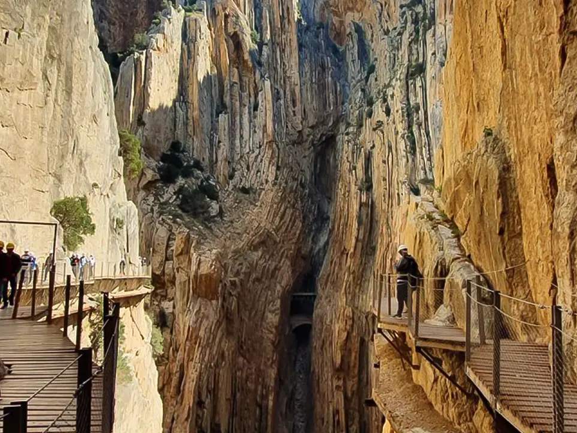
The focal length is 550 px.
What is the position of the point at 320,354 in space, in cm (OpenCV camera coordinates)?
(236, 1025, 4084)

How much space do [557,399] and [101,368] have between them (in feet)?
15.2

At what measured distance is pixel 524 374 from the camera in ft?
21.7

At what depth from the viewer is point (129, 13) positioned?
171ft

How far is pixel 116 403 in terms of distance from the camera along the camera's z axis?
16852 millimetres

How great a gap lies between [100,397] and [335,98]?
46484 millimetres

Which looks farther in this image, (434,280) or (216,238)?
(216,238)

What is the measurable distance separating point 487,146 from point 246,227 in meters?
32.9

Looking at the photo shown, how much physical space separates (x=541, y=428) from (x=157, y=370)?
29.5 metres

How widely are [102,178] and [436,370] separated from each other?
855 inches

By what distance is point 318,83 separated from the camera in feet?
169

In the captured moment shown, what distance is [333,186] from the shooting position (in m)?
50.1

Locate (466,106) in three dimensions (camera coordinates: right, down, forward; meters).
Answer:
(4.52, -2.79, 13.77)

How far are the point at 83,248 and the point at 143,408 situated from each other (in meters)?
7.89

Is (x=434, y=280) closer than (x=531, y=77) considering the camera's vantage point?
No

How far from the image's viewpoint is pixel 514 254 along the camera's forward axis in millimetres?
9656

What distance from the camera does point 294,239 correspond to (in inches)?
1790

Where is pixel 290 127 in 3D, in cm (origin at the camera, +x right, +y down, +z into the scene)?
(16, -799, 4959)

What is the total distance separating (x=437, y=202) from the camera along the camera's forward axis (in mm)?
15534

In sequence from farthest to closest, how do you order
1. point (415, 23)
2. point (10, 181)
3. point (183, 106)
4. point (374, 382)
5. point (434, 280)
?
point (183, 106) → point (415, 23) → point (10, 181) → point (374, 382) → point (434, 280)

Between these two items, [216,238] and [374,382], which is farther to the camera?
[216,238]

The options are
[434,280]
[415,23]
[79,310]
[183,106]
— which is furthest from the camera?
[183,106]

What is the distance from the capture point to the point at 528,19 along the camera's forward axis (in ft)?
30.1
